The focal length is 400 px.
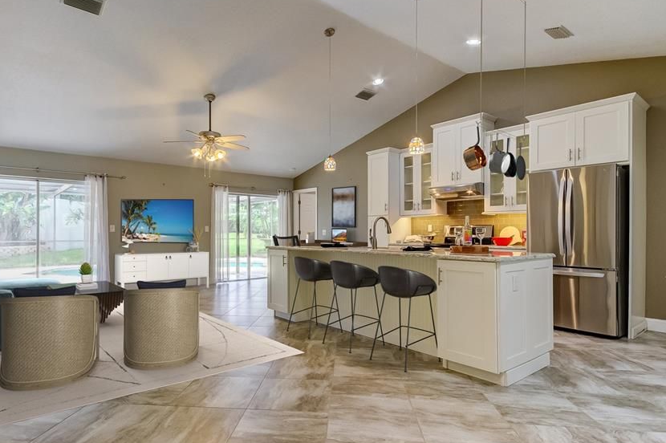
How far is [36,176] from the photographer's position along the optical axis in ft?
21.2

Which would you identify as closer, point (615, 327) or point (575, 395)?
point (575, 395)

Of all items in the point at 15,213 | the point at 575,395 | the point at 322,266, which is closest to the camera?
the point at 575,395

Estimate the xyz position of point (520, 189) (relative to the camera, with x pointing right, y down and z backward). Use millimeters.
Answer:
(2512, -428, -5623)

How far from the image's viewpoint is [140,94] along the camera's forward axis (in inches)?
207

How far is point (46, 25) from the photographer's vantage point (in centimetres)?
372

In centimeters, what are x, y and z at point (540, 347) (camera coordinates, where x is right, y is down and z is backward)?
(170, 104, -344)

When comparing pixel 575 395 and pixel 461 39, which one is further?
pixel 461 39

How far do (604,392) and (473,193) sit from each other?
3.41 metres

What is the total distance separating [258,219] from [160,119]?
379 centimetres

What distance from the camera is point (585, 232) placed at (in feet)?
15.4

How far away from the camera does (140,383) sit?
2.96 meters

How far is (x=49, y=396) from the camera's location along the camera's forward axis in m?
2.67

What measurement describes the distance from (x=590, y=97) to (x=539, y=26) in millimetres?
1561

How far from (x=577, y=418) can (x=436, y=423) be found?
0.90m

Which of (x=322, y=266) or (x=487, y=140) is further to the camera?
(x=487, y=140)

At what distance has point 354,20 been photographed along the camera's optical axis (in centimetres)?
462

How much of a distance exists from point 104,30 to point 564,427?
5.05m

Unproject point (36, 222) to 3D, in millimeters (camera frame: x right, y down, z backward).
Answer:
(-5043, 19, -6547)

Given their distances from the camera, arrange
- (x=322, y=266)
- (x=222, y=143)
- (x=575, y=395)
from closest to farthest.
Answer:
(x=575, y=395)
(x=322, y=266)
(x=222, y=143)

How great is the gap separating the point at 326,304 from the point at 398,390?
2.06 m

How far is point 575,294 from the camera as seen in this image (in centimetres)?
478

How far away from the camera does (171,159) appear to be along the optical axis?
7.76 metres
